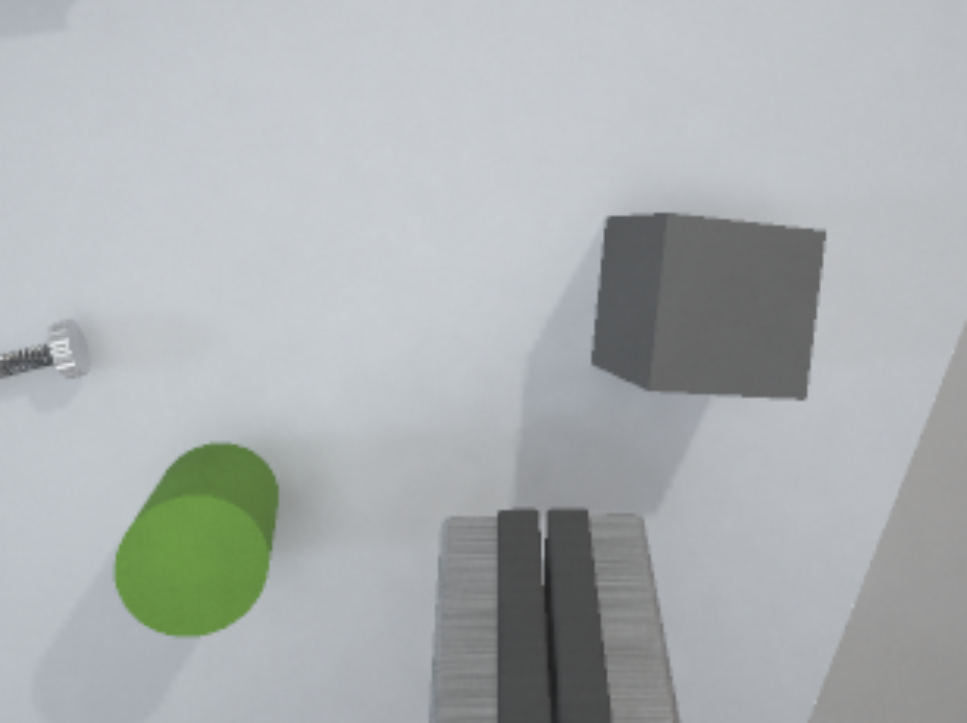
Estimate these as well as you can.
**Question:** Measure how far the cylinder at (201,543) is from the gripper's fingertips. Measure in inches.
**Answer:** 3.2 in

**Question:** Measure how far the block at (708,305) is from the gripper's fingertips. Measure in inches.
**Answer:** 3.5 in

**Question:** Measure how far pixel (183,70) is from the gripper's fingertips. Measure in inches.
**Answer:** 6.0 in

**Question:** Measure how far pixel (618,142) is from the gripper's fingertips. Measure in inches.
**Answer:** 5.4 in

